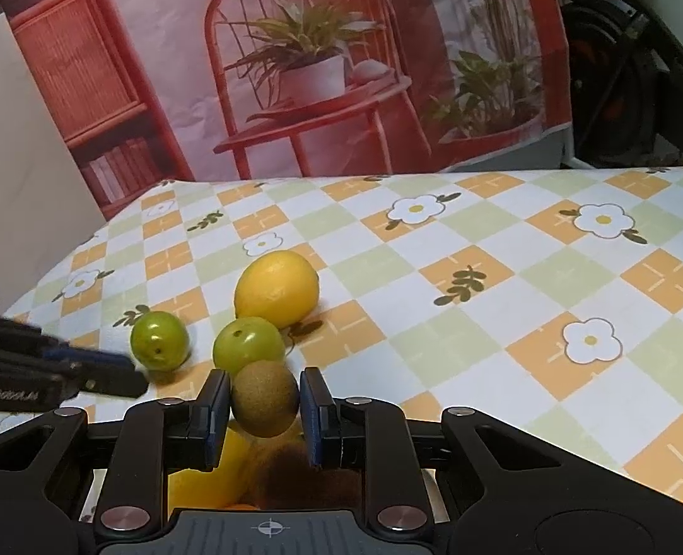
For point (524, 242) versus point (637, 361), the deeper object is point (524, 242).
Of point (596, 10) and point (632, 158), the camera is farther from point (632, 158).
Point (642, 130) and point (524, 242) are 40 inches apart.
